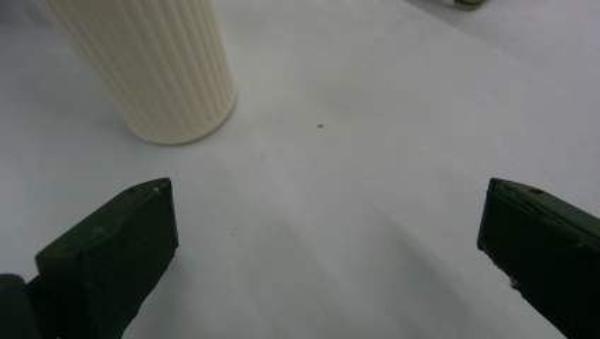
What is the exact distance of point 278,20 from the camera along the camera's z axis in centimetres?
19.1

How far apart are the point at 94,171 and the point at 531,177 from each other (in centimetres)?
19.8

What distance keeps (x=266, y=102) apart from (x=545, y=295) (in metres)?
0.131

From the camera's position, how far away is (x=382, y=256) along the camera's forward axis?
12.0cm

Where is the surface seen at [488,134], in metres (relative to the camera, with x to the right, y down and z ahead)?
(0.092, -0.017, 0.149)

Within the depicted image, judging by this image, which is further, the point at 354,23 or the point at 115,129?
the point at 354,23

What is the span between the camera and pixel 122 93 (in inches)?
4.72

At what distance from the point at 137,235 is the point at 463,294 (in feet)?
0.366

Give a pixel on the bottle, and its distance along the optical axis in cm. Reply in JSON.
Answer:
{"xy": [152, 69], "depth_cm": 11.1}

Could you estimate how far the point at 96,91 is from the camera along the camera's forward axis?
6.43 inches

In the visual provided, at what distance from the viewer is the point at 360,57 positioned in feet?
0.574

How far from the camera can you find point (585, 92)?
0.162 meters

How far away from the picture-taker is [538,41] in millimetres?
181

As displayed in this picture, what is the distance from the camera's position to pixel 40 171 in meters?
0.139

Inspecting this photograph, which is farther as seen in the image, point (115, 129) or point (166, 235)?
point (115, 129)

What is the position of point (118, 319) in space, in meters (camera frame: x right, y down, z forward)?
(-0.037, 0.031, 0.063)

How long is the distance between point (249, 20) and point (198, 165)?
0.106 m

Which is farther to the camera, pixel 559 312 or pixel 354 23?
pixel 354 23
